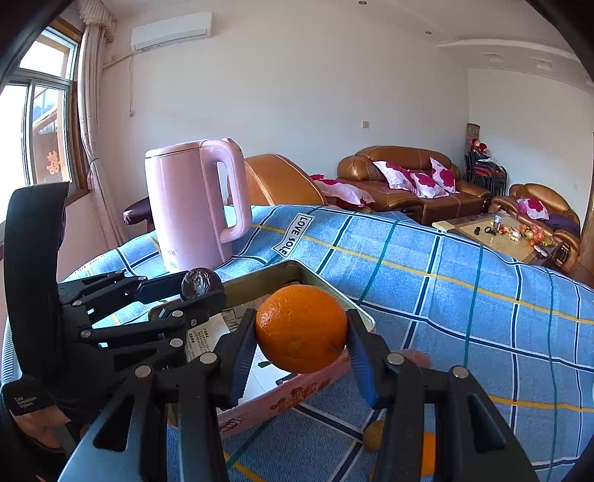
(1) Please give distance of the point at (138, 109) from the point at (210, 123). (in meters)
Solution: Somewhere around 0.785 meters.
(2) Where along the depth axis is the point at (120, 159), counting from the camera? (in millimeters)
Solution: It's roughly 1543 millimeters from the lens.
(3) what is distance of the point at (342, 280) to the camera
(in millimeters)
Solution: Roughly 321 millimeters from the viewpoint.
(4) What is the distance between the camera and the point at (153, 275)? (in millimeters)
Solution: It's about 344 millimeters away.
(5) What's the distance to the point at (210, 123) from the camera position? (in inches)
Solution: Depth: 69.5 inches.
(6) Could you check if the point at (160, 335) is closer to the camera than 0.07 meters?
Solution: Nope.
